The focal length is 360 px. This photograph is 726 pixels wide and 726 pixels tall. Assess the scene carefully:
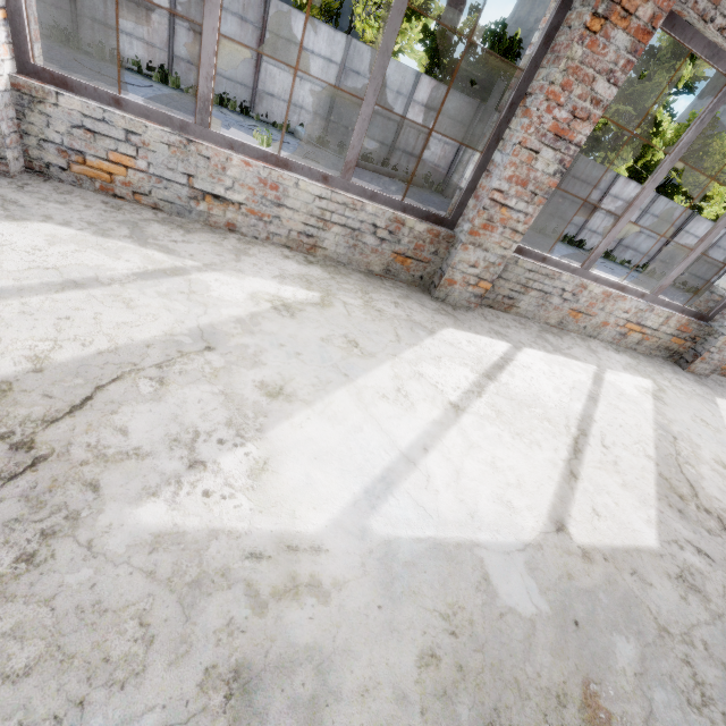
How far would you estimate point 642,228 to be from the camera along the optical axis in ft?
67.6

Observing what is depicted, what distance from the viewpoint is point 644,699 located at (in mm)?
1624

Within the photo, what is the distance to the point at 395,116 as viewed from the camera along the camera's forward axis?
15.6 m

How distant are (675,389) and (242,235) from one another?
574 cm

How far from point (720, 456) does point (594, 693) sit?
3559 mm

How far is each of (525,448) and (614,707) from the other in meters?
1.42

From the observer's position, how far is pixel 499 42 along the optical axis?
1772 centimetres

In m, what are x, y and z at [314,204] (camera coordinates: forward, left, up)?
(3.54, 0.47, 1.54)

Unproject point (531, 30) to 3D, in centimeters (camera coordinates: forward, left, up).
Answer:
(6981, -3240, 6403)

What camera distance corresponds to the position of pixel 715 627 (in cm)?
207

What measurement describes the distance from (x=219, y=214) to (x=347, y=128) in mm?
15020

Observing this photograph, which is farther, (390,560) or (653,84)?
(653,84)

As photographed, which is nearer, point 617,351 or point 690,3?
point 690,3

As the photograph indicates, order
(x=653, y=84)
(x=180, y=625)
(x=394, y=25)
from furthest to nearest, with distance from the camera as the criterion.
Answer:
(x=653, y=84)
(x=394, y=25)
(x=180, y=625)

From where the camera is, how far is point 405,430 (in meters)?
2.37

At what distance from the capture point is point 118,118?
292cm

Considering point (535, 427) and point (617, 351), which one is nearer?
point (535, 427)

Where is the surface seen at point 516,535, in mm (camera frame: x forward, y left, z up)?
(2053, -869, -978)

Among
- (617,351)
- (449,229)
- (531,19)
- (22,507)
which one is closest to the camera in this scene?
(22,507)

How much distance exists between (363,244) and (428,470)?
8.42 ft

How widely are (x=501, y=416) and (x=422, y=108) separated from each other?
1707 centimetres

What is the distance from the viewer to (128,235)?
2.92 m

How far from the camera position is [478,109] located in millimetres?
15805
